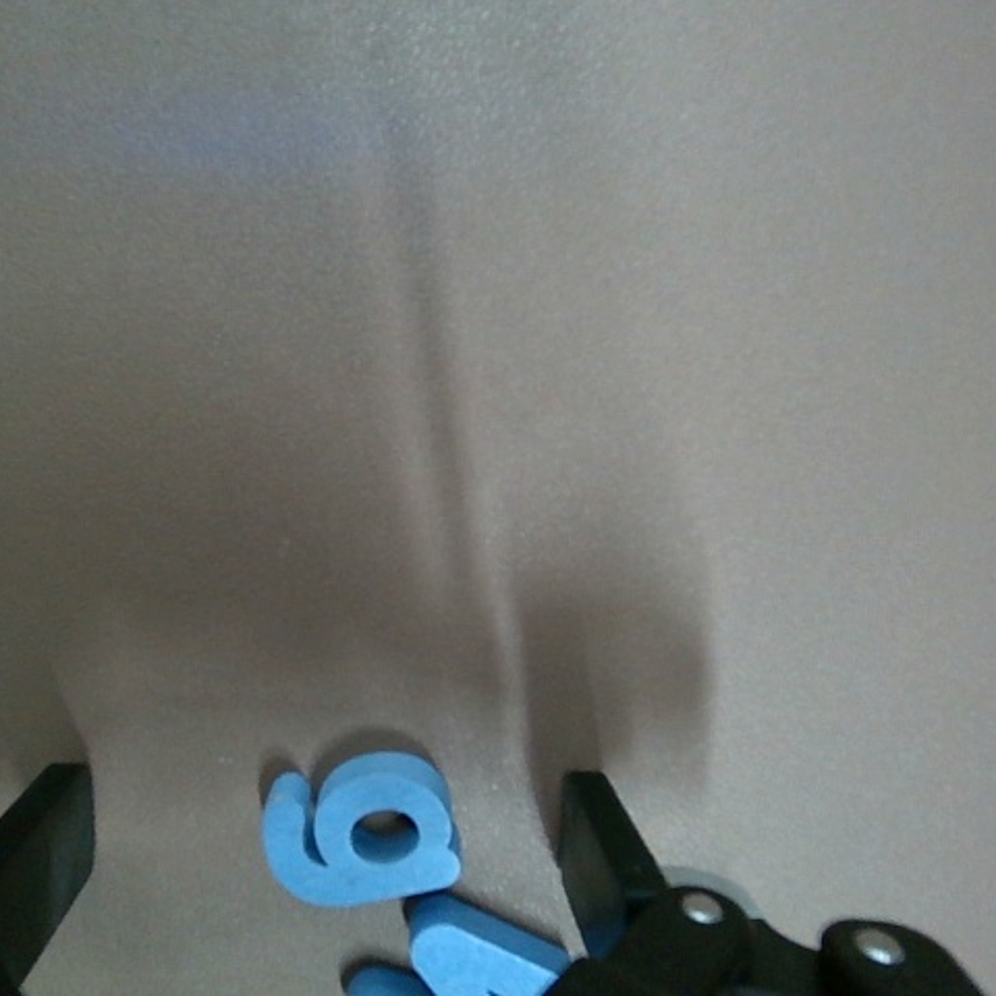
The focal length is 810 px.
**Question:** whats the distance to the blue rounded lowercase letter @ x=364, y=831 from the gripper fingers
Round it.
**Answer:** 1 in

